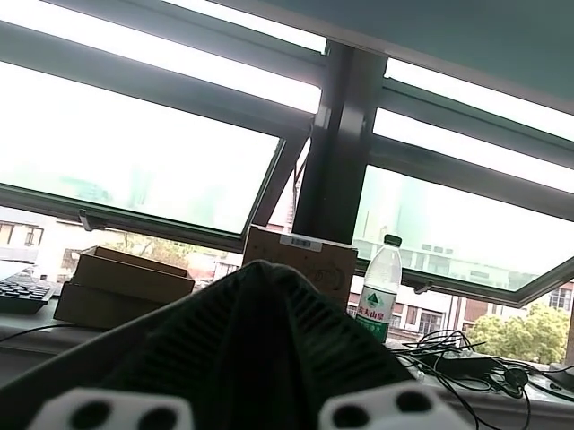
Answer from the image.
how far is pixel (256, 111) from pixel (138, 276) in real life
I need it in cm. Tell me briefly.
The 3D distance between pixel (138, 276) and pixel (256, 111) comes to 43.1 cm.

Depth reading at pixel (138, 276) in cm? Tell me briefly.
From where the picture was taken, pixel (138, 276) is about 59.1 cm away.

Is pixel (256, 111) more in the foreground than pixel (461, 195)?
Yes

